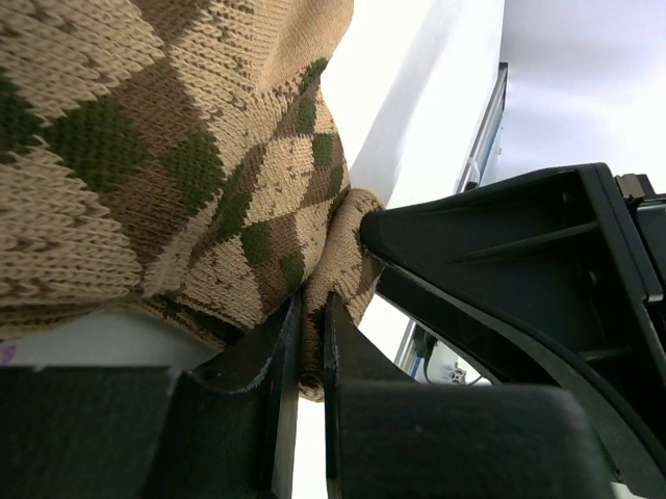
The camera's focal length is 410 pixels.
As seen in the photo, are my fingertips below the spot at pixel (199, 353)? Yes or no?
No.
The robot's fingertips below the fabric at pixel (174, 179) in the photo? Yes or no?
Yes.
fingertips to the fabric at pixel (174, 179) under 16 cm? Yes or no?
Yes.
